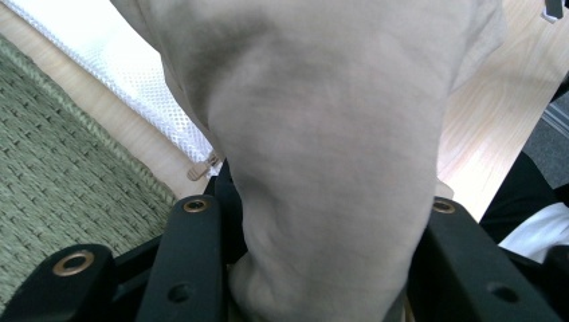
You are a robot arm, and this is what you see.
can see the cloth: Yes
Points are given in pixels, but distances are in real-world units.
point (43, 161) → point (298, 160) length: 290 millimetres
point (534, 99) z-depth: 342 millimetres
